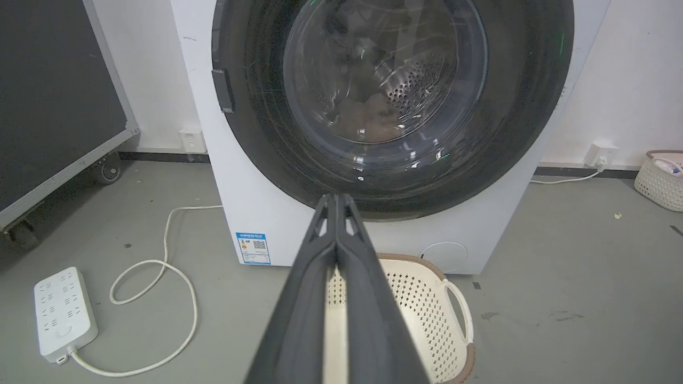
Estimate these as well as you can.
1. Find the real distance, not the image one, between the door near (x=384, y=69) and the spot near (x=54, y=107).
971 millimeters
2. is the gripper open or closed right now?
closed, fingertips together
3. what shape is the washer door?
round
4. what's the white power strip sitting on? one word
floor
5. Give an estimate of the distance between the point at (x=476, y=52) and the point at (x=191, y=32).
419 millimeters
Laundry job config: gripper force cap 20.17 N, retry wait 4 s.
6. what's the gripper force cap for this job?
20.17 N
